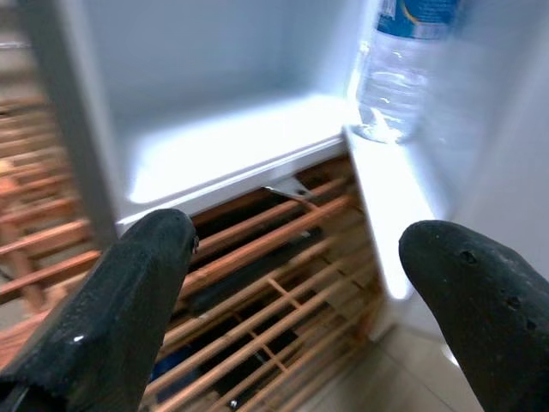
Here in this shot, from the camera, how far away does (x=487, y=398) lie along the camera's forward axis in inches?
2.78

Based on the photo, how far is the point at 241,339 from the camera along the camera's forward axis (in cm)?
44.7

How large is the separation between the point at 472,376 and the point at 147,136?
0.381m

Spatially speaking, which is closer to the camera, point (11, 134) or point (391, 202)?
point (391, 202)

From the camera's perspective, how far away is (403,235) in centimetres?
10.3

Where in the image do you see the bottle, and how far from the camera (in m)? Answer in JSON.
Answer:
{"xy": [403, 60], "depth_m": 0.305}

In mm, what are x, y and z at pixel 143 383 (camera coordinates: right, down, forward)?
(-27, 37, 72)

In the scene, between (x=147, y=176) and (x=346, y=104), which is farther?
(x=346, y=104)

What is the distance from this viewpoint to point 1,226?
0.310m

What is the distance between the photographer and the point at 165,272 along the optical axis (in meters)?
0.077

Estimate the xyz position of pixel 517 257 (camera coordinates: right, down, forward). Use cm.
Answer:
(5.0, 1.1, 7.2)

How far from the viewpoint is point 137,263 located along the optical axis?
0.067 metres

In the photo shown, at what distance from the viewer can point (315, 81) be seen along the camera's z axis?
0.537m

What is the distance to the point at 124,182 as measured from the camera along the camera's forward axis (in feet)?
0.920

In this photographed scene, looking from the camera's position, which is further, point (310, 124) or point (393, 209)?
point (310, 124)

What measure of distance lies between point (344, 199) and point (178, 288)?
1.079 feet

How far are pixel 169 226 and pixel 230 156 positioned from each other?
292 millimetres
